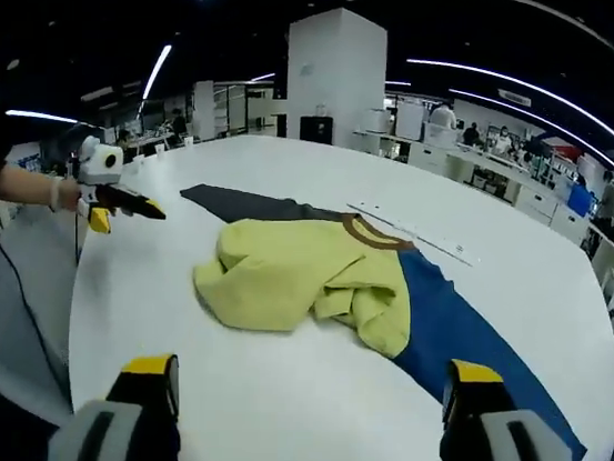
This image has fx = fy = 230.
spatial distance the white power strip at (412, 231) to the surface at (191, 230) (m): 0.42
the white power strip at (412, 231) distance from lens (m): 0.41
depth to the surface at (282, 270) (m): 0.24
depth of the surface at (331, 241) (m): 0.36
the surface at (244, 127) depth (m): 5.85
